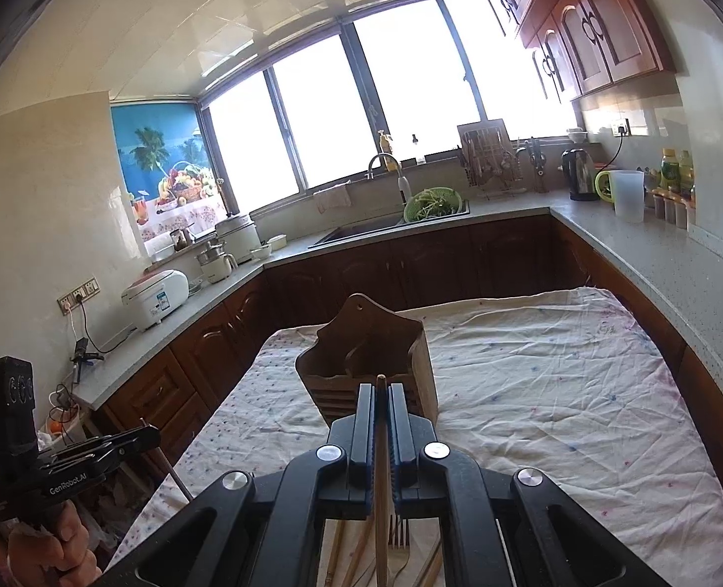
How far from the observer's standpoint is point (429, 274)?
1.34 m

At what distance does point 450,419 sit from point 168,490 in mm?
470

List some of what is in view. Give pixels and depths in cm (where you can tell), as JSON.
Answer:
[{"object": "chopstick", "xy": [381, 493]}, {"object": "holder", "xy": [370, 359], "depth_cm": 36.3}]

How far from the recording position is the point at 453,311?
58.5 centimetres

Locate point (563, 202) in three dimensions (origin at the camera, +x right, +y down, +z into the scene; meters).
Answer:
(0.848, -0.404, 1.050)

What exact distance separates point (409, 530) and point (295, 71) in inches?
97.57

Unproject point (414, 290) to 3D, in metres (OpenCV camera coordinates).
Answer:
(0.243, -0.015, 1.405)

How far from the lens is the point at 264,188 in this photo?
2.23m

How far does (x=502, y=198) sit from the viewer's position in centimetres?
138.5

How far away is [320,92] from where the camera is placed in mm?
1803

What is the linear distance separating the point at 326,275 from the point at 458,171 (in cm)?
94.4

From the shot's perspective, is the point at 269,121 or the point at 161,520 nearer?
the point at 161,520

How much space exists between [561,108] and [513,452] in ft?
6.61

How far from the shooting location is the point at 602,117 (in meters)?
1.08

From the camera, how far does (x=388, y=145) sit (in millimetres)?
1671

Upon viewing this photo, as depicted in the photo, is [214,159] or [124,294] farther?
[214,159]

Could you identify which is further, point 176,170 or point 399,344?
point 176,170

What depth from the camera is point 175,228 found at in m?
1.80
